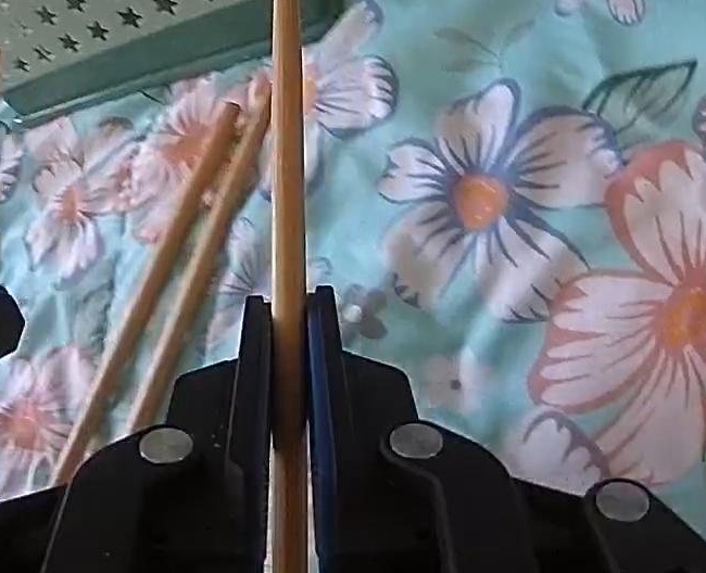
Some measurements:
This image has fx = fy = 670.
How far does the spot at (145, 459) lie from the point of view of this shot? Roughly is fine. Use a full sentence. Along the camera's viewing axis, the spot at (145, 459) is 3 in out.
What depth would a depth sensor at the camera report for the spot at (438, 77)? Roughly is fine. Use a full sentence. Relative to the camera, the spot at (438, 77) sits at a depth of 7 in.
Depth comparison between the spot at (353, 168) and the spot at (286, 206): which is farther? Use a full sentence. Measured from the camera, the farther of the spot at (353, 168) and the spot at (286, 206) is the spot at (353, 168).
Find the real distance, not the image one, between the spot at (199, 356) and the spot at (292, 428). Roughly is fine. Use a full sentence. Between the spot at (199, 356) and the spot at (292, 428), the distance is 4 in.
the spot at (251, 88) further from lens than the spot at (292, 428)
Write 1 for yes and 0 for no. 1
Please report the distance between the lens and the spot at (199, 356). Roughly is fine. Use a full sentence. The photo places the spot at (199, 356) at a depth of 8 in.
